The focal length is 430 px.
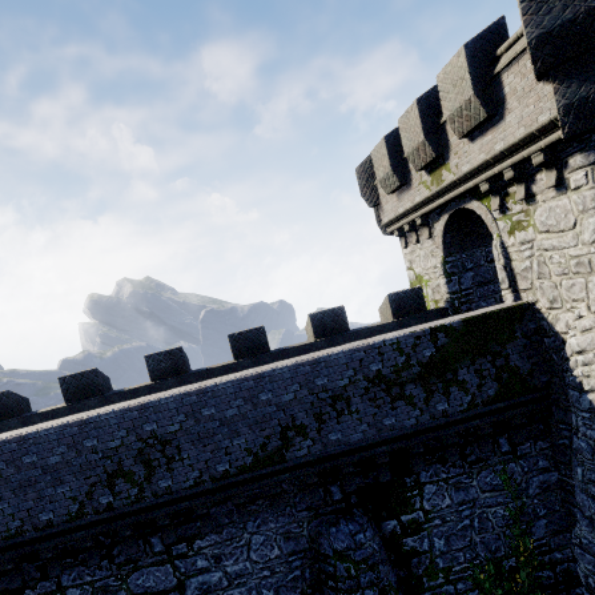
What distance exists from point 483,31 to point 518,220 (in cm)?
465

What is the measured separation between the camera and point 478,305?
16041mm

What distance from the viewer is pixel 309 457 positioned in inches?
424

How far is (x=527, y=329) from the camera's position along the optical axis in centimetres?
1211

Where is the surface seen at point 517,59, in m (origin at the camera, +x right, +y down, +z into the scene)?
(4.80, -5.20, 10.54)

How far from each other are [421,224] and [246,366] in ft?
27.0

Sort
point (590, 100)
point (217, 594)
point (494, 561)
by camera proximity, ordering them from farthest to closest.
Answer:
point (494, 561) → point (217, 594) → point (590, 100)

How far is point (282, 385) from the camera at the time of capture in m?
10.8

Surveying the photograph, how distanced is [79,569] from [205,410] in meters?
5.40

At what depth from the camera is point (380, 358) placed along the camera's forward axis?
1132 centimetres

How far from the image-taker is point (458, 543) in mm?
11900

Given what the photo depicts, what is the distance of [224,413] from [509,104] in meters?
10.1

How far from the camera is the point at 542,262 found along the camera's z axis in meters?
11.6

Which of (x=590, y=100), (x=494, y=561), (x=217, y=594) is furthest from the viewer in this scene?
(x=494, y=561)

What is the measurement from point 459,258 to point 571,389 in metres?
6.21

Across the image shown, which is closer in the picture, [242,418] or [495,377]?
[242,418]

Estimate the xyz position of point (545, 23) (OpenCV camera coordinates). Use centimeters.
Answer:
(471, -521, 928)

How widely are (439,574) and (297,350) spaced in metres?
7.88

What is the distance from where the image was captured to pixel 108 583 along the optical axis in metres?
10.1

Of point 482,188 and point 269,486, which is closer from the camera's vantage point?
point 269,486

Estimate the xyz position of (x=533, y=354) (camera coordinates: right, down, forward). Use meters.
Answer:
(6.32, 1.64, 12.09)

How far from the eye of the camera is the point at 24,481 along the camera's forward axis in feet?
31.2
